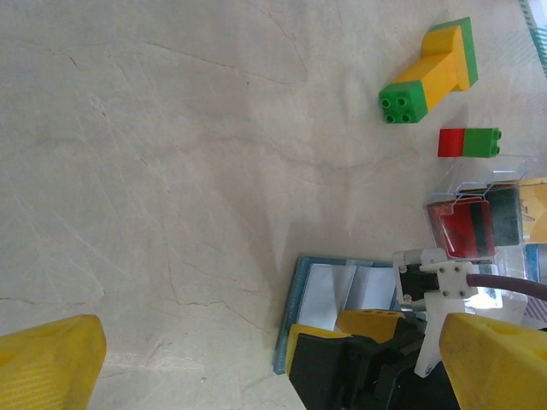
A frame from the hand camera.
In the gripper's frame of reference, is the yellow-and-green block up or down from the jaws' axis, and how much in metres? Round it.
Offset is 0.05 metres up.
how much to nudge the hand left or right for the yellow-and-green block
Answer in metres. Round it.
0.16 metres to the right, roughly.
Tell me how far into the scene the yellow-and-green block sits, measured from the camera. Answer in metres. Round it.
Its depth is about 0.31 metres.
